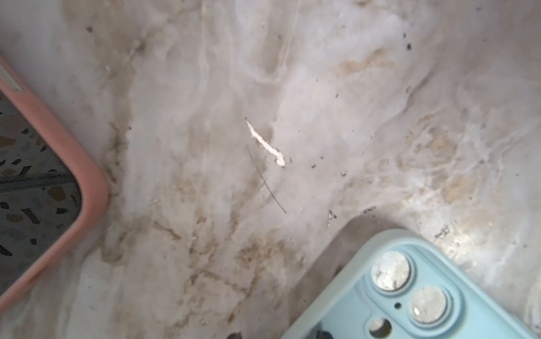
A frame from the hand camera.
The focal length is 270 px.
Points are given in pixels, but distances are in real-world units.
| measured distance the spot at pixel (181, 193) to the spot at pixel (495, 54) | 0.112 m |
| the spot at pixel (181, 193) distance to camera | 0.097 m |
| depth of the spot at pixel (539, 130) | 0.087 m |
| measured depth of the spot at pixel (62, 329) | 0.102 m |
